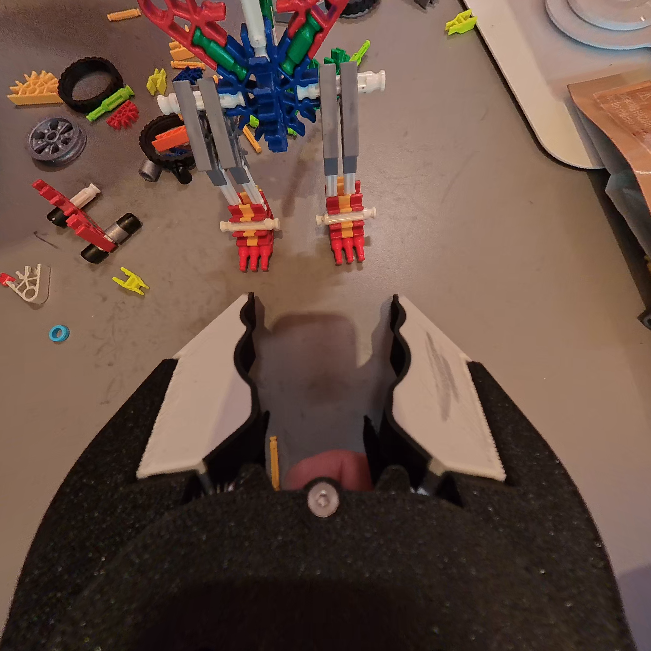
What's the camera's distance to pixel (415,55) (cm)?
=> 19.1
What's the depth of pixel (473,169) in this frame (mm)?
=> 169
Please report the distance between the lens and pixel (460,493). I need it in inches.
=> 2.2
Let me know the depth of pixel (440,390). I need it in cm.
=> 8.0
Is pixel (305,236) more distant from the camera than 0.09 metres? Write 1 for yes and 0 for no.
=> 1
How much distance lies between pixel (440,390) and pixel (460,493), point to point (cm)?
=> 2.9
